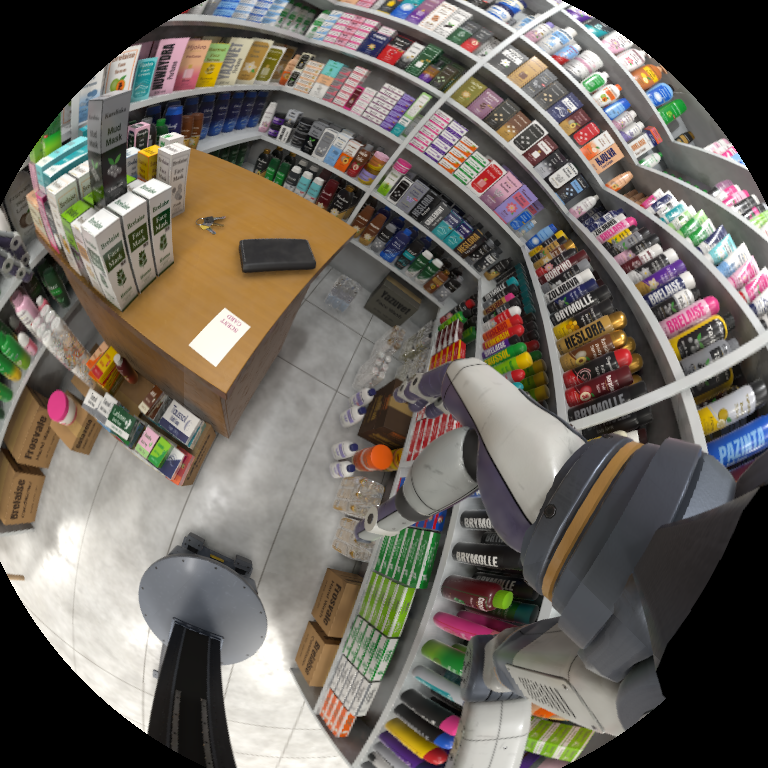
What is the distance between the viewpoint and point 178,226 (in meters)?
0.333

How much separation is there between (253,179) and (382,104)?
661 mm

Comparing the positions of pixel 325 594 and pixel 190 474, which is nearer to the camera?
pixel 190 474

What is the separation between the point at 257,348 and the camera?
1.235 feet

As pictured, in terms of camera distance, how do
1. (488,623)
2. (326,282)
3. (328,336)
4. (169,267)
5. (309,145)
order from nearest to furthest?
(169,267), (488,623), (309,145), (328,336), (326,282)

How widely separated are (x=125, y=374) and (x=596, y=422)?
123.5 centimetres

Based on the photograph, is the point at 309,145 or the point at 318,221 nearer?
the point at 318,221

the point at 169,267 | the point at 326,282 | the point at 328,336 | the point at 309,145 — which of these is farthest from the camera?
the point at 326,282

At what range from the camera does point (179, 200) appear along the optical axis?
30.7cm

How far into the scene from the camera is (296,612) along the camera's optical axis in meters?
0.754

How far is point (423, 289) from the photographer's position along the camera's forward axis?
4.365ft

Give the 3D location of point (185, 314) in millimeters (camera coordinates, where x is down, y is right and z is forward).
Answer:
(-111, -318, 311)

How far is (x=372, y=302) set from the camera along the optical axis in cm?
151.4

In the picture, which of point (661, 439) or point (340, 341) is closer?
point (661, 439)

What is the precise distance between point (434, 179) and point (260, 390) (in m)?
1.303

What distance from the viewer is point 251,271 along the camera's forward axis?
0.389 metres

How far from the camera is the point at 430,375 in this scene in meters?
0.161

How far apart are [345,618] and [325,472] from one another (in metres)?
0.660

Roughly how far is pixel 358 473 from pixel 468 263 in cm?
116.7

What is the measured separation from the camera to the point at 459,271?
1297 mm

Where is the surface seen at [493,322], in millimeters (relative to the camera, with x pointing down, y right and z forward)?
(-235, 418, 892)

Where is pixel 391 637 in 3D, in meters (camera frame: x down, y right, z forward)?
(0.715, 0.021, 0.465)

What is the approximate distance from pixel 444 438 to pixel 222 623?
3.219ft
